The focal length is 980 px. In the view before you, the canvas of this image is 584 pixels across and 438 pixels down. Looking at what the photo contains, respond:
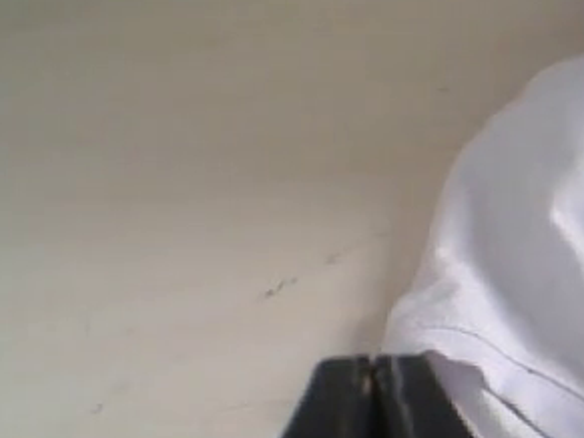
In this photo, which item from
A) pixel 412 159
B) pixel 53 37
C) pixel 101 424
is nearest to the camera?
pixel 101 424

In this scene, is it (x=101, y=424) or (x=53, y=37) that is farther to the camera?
(x=53, y=37)

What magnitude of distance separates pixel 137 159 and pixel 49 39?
0.494 feet

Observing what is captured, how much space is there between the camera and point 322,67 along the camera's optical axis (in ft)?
1.67

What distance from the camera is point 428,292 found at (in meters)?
0.35

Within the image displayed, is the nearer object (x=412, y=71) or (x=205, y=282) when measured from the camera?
(x=205, y=282)

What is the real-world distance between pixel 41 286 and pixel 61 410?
69 mm

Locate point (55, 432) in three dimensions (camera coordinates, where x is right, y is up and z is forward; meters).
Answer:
(-0.079, -0.071, 0.343)

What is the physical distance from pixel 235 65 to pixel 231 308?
18.6 cm

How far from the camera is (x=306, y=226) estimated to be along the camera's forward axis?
408mm

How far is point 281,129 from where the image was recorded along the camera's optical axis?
469 mm

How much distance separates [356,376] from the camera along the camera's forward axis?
10.9 centimetres

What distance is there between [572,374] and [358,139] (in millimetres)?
177

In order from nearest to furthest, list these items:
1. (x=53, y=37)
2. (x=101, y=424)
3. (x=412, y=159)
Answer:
(x=101, y=424)
(x=412, y=159)
(x=53, y=37)

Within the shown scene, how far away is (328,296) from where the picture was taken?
14.70 inches

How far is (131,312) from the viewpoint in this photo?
0.38 m

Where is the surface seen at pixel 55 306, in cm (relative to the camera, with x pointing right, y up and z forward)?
(-9.1, -3.3, 39.3)

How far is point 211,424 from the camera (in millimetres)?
335

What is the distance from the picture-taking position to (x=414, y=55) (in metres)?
0.50

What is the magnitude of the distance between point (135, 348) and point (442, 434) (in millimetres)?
284

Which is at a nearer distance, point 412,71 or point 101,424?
point 101,424

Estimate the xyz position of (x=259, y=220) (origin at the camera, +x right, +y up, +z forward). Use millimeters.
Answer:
(-13, 0, 417)

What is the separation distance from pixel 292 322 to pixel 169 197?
102 mm
